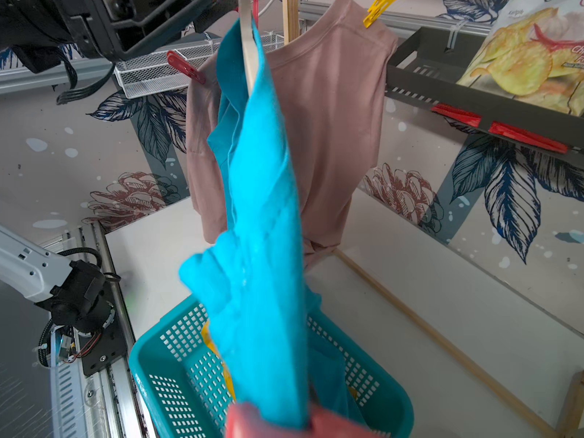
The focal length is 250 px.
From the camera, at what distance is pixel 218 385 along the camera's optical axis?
0.430m

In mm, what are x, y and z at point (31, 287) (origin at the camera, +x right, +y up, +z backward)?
(-407, -100, -360)

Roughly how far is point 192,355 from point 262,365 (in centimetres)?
47.4

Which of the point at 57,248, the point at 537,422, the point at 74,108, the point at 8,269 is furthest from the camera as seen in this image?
the point at 57,248

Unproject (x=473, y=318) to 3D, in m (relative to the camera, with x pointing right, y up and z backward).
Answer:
(0.376, -0.192, -0.536)

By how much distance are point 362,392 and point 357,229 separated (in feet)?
1.243

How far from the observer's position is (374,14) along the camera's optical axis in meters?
0.396

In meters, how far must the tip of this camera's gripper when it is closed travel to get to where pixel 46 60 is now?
0.268

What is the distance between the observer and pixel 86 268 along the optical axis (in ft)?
1.387

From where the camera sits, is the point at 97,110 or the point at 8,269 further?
the point at 97,110

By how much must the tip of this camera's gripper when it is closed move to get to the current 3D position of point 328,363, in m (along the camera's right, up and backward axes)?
(0.057, -0.147, -0.270)

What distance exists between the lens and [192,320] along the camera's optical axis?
43.6 centimetres

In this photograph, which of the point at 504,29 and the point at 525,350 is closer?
the point at 504,29

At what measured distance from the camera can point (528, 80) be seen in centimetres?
35.2

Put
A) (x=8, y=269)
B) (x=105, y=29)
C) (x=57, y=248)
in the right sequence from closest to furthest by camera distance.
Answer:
(x=105, y=29)
(x=8, y=269)
(x=57, y=248)

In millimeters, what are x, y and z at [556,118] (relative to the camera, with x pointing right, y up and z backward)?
(334, 119, -330)

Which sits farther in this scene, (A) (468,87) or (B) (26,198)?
(B) (26,198)

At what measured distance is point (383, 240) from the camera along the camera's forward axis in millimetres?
671

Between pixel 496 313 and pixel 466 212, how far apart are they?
223 mm

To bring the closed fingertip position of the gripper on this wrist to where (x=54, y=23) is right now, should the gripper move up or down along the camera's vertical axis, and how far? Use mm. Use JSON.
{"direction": "up", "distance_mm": 170}

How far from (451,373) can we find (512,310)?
0.216 meters

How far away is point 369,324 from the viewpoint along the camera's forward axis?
20.40 inches

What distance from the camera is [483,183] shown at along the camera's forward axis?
1.945ft

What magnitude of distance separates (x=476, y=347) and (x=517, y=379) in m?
0.067

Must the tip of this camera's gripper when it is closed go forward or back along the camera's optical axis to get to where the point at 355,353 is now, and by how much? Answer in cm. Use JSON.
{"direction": "forward", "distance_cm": 28.8}

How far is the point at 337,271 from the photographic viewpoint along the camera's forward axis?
0.600 m

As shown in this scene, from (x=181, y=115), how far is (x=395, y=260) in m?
0.690
